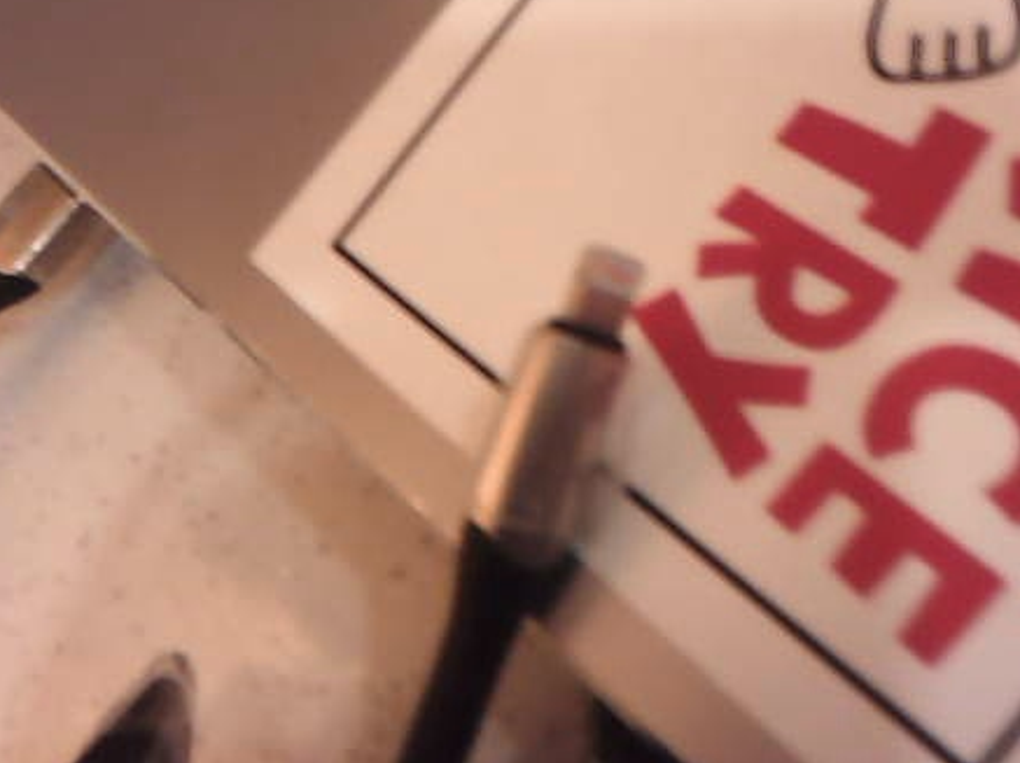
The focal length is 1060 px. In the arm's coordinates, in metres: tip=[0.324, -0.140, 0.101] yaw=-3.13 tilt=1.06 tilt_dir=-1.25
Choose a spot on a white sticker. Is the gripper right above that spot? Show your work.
White sticker: at (836, 187)
Going straight down, the gripper lands at: (485, 730)
Gap right in the picture ≈ 0.045 m
Gap up in the picture ≈ 0.041 m
Picture right, in the arm's axes = (cos(yaw), sin(yaw)) = (cos(-3.13), sin(-3.13)) = (-1.000, -0.012)
Picture up, in the arm's axes = (-sin(yaw), cos(yaw)) = (0.012, -1.000)
Move = gap right × picture right + gap up × picture up = 0.045 × (-1.000, -0.012) + 0.041 × (0.012, -1.000) = (-0.045, -0.042) m
Goal = tip + move = (0.324, -0.140) + (-0.045, -0.042) = (0.279, -0.182) m
Length of the move = √((-0.045)² + (-0.042)²) = 0.062 m
Lined up (within 0.02 m)? 0.062 ≥ 0.02, so no
